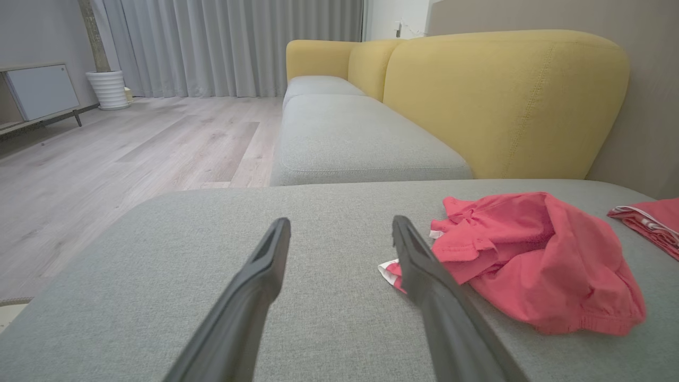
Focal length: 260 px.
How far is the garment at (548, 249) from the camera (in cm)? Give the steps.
True size ~ 11.5 cm
Edges: (514, 318), (571, 205)
Size in pixels = sqrt((571 - 514)**2 + (318 - 205)**2) = 127 px
Depth = focal length * true size / size in pixels = 260 * 11.5 / 127 = 23.5 cm
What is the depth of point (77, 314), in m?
0.24
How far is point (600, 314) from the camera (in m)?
0.22
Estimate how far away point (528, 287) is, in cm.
22.3
